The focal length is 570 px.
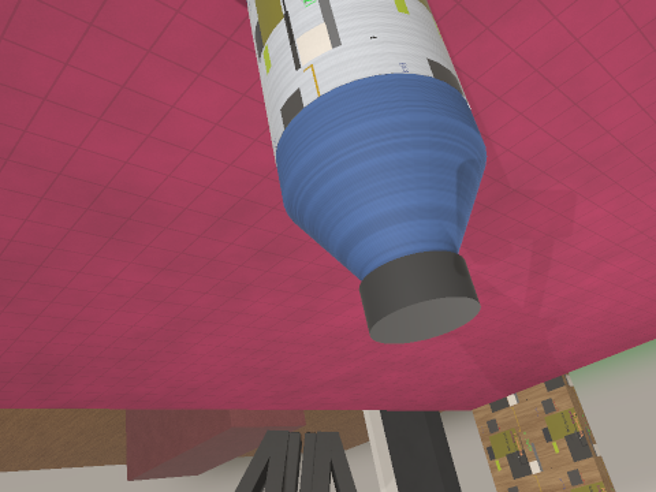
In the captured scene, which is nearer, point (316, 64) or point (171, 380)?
point (316, 64)

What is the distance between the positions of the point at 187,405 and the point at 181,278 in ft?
1.069

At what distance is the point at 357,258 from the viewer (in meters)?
0.151

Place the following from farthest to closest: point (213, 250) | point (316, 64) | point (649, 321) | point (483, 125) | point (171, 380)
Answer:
point (649, 321) → point (171, 380) → point (213, 250) → point (483, 125) → point (316, 64)

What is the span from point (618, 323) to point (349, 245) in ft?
2.345

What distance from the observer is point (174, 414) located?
7.538ft

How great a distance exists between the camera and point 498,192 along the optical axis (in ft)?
1.260

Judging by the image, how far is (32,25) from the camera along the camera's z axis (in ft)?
0.709

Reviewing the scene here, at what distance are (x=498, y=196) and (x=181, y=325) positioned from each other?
0.900ft

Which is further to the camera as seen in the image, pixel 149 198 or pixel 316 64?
pixel 149 198

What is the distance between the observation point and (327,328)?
549 millimetres

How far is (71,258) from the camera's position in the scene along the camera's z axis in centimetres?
35.9

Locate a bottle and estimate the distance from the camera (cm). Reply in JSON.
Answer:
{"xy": [375, 152], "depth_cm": 14.3}

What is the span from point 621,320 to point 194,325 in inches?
22.10

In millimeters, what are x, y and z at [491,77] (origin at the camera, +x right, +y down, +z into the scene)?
(83, -85, 284)

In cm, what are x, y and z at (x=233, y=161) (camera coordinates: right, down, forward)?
(-5.0, -4.5, 30.5)

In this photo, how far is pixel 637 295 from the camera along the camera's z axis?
65.5 cm

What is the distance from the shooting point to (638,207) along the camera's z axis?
44.6 centimetres
